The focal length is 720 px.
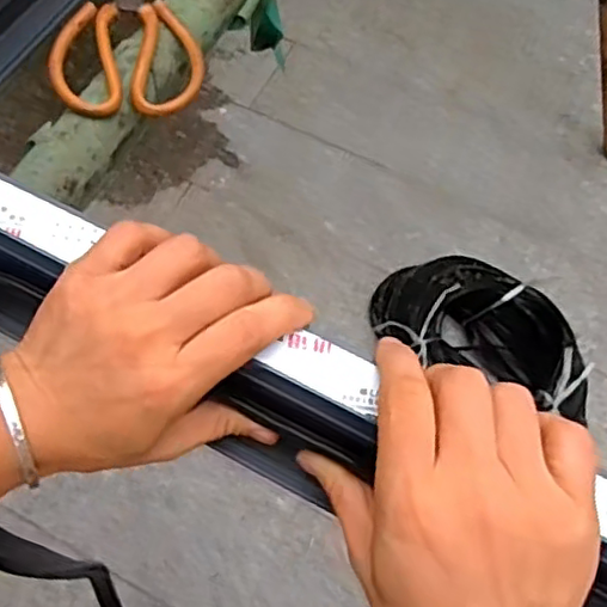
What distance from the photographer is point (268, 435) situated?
0.343 metres

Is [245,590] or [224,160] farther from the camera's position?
[224,160]

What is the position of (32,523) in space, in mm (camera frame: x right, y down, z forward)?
(-527, 430, 1347)

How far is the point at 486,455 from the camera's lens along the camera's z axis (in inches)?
11.22

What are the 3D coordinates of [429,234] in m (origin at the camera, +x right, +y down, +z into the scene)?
(0.298, -0.165, 1.774)

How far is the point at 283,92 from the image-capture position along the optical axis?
195.0cm

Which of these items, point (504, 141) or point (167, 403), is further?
point (504, 141)

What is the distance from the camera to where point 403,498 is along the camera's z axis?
0.277 metres

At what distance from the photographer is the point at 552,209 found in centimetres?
189.4

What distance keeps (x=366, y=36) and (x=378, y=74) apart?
6.00 inches

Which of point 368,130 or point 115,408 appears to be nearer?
point 115,408

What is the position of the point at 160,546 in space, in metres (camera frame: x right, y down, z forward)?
(-0.273, 0.463, 1.342)

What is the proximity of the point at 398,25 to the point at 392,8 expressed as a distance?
5.02 inches

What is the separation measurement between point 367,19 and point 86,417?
6.660ft

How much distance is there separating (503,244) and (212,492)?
3.059 feet

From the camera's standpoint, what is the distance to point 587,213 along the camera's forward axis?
74.18 inches

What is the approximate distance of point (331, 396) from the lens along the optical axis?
12.29 inches

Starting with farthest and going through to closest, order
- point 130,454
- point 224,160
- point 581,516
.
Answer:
1. point 224,160
2. point 130,454
3. point 581,516

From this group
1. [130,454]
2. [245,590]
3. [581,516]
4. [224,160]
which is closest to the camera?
[581,516]

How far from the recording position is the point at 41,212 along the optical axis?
0.334 meters

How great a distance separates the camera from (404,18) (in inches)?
81.76

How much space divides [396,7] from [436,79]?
315 millimetres

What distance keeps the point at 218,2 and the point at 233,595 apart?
1.101 meters
